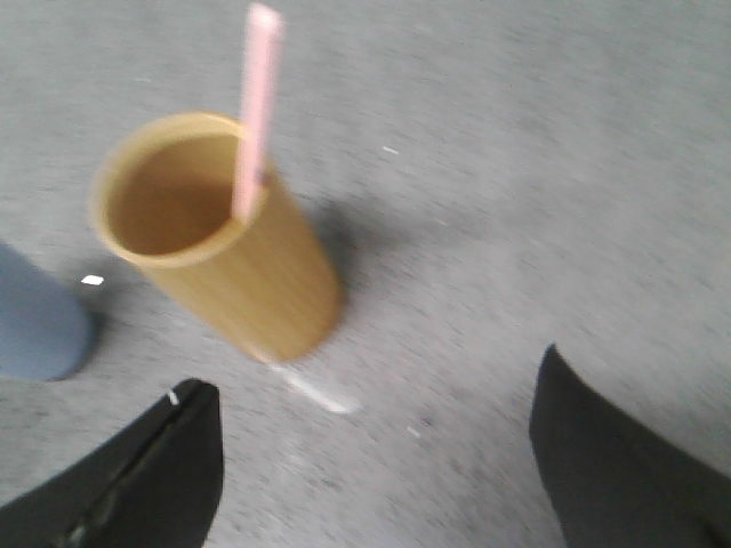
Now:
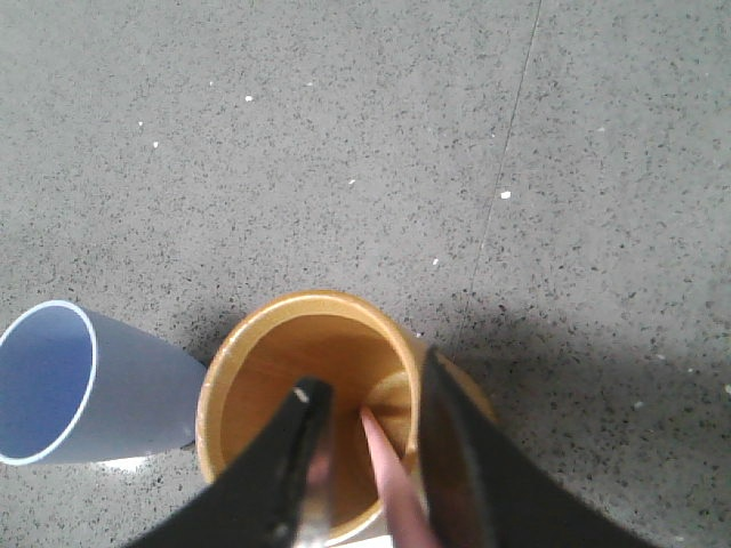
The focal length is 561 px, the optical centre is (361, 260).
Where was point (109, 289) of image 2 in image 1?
out of view
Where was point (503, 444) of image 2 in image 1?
on the gripper
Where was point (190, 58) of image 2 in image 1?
[33, 82]
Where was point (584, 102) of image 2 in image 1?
[364, 66]
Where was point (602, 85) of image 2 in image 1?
[374, 55]
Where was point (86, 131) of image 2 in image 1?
out of view
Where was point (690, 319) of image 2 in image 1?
[451, 178]
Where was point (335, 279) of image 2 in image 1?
hidden
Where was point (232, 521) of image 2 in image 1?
on the gripper
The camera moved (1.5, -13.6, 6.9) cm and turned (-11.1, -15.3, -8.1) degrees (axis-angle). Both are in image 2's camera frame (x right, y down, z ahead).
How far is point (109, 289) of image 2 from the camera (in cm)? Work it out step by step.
Same point in image 1: out of view, so can't triangulate
Estimated depth ~ 42.6 cm
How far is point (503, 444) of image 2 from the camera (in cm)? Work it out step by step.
Same point in image 1: it moves with the camera, so can't triangulate
Estimated depth ~ 8.3 cm
